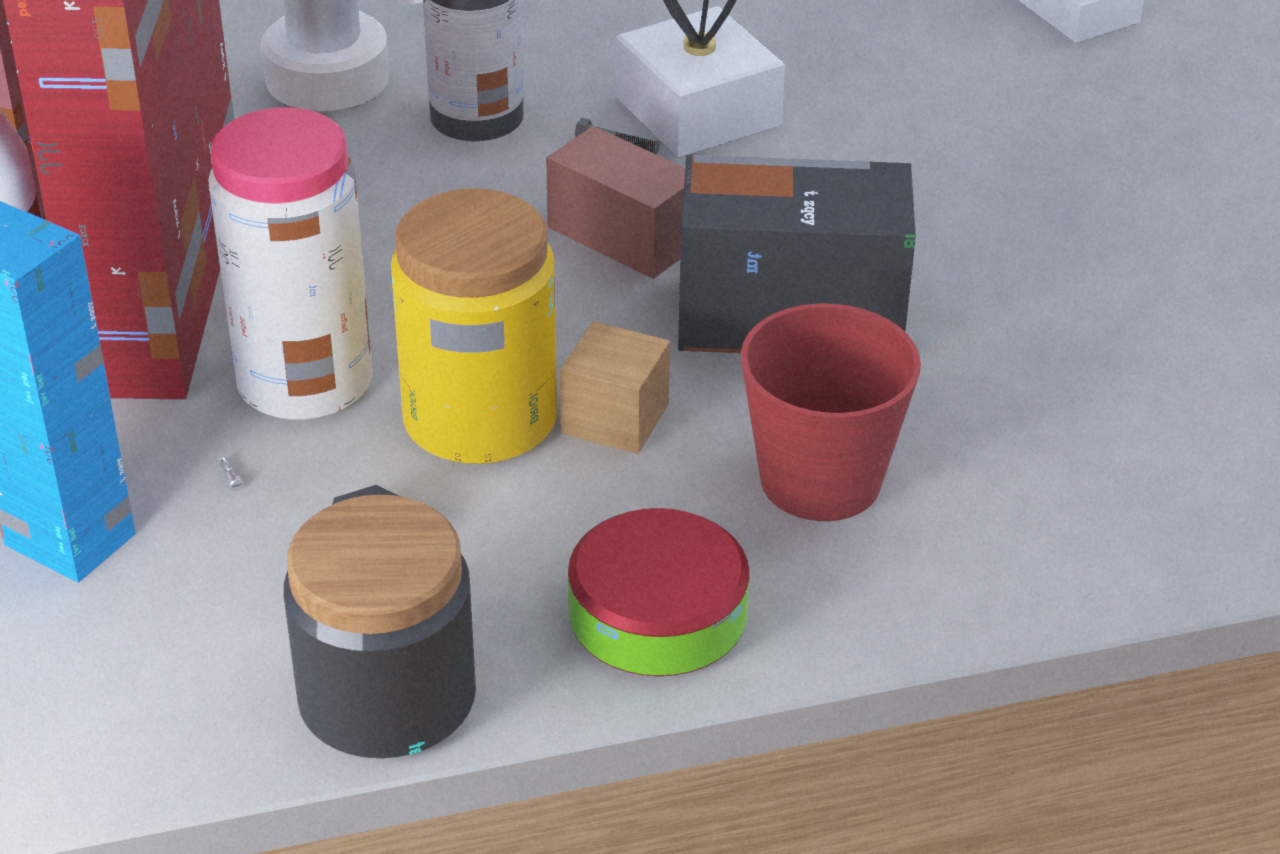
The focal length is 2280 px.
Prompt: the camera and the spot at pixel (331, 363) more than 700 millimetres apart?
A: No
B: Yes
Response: B: Yes

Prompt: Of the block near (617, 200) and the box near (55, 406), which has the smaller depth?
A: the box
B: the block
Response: A: the box

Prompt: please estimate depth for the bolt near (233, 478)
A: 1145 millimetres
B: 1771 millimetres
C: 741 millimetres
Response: A: 1145 millimetres

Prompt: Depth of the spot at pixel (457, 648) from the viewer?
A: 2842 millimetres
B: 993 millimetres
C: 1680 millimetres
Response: B: 993 millimetres

